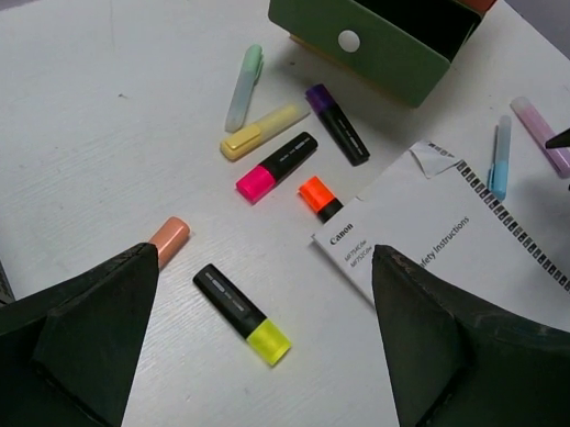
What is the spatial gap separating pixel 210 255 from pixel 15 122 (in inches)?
9.50

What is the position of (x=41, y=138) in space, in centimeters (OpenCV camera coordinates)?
(-24.5, -7.5, 42.5)

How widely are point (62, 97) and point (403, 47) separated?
0.350m

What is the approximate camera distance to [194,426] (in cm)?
35.1

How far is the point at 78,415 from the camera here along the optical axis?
93 mm

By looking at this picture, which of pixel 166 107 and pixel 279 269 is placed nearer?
pixel 279 269

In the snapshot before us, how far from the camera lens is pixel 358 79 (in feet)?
1.768

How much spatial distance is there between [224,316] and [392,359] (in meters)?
0.283

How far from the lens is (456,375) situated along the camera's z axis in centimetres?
7.8

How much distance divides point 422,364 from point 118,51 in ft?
1.640

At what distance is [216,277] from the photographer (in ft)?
1.283

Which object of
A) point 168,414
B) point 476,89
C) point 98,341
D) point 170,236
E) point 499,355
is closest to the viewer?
point 499,355

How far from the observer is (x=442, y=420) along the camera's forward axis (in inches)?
3.38

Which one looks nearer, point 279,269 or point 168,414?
point 168,414

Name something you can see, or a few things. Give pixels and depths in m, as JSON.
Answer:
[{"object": "peach highlighter", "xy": [168, 239], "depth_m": 0.392}]

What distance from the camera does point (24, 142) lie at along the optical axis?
0.420m

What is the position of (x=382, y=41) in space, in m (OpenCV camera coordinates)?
(0.089, -0.157, 0.389)

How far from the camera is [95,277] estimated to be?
0.353 ft
